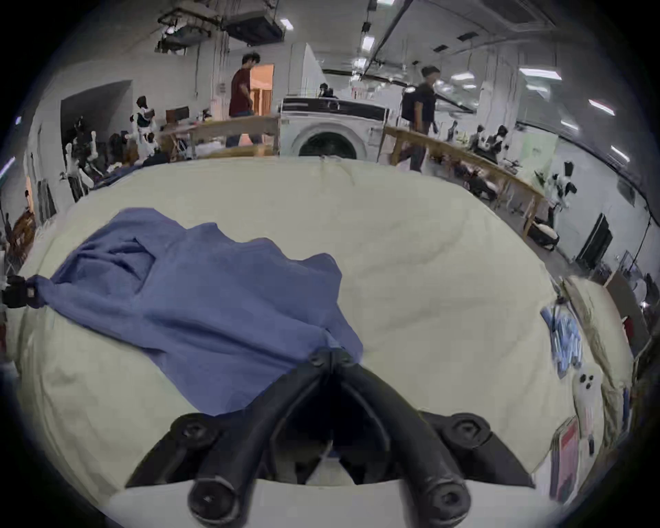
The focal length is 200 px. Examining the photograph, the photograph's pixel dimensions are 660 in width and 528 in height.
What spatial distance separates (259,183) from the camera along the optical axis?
0.424 metres

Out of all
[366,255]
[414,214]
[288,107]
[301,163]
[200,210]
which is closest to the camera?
[366,255]

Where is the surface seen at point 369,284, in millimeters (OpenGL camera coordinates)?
(44, -23, -215)

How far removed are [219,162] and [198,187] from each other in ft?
1.014

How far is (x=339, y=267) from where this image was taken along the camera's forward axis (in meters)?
0.250

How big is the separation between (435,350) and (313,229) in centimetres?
22.3

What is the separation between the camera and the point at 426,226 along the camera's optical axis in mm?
337

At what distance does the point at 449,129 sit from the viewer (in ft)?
14.145

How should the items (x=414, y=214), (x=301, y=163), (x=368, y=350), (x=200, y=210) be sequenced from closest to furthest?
(x=368, y=350) < (x=200, y=210) < (x=414, y=214) < (x=301, y=163)

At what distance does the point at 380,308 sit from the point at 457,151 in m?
1.230

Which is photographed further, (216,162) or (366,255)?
(216,162)

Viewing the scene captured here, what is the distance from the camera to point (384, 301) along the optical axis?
0.198m

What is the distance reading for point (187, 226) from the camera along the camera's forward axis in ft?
0.970

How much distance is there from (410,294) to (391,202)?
0.834ft

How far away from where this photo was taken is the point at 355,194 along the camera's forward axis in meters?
0.408

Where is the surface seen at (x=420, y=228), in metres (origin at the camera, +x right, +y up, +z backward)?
(0.164, 0.064, -0.328)

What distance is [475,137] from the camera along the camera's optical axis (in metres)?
3.156

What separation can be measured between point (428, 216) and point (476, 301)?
22.7 cm

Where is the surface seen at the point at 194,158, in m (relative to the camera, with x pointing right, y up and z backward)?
(-1.161, 0.903, -1.256)

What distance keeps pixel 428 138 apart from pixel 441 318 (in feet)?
3.649

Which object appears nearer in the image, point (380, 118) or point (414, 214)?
point (414, 214)

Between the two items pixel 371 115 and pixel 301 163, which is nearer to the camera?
pixel 301 163

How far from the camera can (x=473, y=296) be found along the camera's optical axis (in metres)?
0.216
